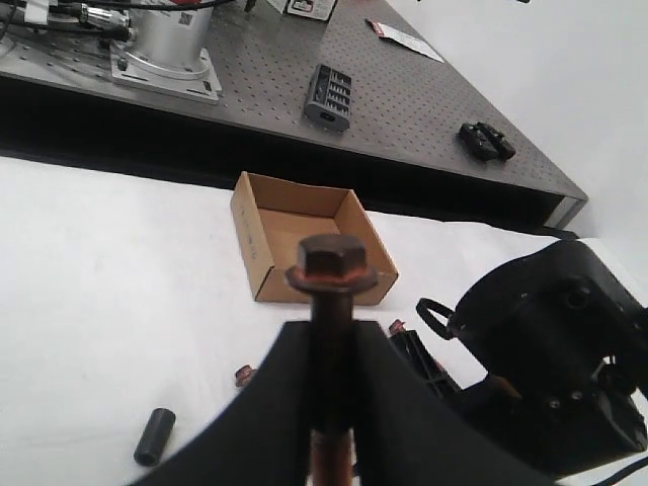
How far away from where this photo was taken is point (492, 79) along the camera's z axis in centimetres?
122.0

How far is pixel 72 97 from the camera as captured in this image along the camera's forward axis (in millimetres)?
545

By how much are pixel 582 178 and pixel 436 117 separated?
316 millimetres

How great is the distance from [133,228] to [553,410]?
0.402 m

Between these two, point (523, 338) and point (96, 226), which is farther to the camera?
point (96, 226)

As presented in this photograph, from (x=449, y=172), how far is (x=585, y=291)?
1.901ft

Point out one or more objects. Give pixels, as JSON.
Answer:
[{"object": "cardboard box", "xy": [266, 244]}]

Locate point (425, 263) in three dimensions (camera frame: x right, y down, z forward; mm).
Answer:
(134, 56, 666)

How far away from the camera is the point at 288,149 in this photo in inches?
26.40

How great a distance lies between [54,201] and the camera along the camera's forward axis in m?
0.483

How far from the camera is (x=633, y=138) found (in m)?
0.910

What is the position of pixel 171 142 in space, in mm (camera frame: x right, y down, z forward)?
(-187, -97, 611)

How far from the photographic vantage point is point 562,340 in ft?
0.788

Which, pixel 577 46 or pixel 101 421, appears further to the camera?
pixel 577 46

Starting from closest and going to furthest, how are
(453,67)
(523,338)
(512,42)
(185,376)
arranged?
(523,338) < (185,376) < (512,42) < (453,67)

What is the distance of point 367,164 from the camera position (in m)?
0.732

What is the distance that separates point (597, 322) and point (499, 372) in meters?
0.052

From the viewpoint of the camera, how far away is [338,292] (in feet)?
0.336
